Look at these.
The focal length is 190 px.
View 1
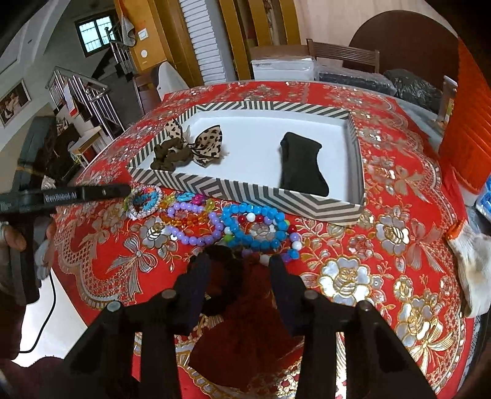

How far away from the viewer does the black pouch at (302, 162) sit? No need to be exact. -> 183 millimeters.
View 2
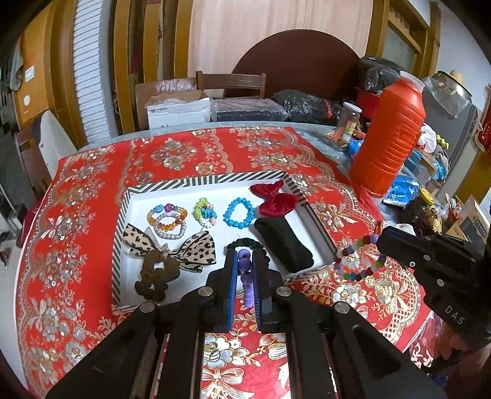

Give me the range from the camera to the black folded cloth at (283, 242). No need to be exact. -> 266 millimeters.
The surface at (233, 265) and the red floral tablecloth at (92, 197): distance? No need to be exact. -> 420 millimeters.
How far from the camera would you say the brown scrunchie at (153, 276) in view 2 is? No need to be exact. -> 209 millimeters.
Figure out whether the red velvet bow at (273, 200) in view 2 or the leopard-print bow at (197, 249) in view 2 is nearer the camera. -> The leopard-print bow.
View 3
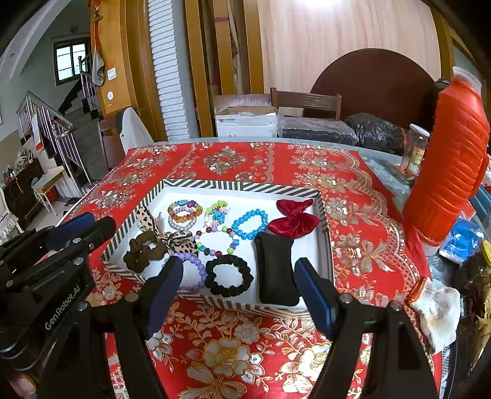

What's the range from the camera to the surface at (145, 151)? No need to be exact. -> 653 millimeters.
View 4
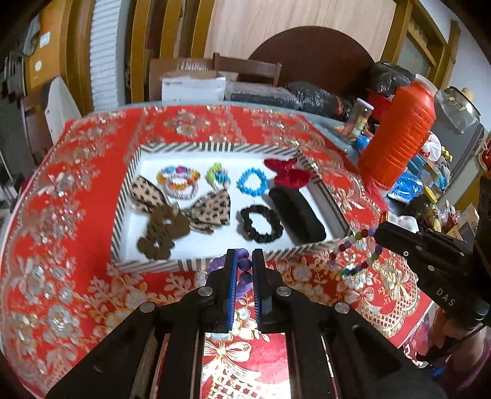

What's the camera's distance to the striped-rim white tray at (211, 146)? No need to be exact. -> 340 millimeters.
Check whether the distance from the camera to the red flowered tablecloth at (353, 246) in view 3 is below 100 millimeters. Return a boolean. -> False
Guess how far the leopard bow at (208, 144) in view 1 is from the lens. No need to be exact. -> 263 millimeters.
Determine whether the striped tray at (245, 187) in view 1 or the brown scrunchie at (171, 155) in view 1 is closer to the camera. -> The striped tray.
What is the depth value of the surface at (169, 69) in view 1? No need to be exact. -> 931 millimeters.
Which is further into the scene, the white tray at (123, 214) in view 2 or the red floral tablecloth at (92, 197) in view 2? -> The red floral tablecloth.
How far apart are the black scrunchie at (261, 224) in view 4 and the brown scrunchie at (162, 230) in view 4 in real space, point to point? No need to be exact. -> 142 millimeters.
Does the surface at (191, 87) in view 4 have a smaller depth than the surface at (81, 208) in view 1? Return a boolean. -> False
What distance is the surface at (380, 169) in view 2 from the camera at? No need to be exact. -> 352 millimeters.
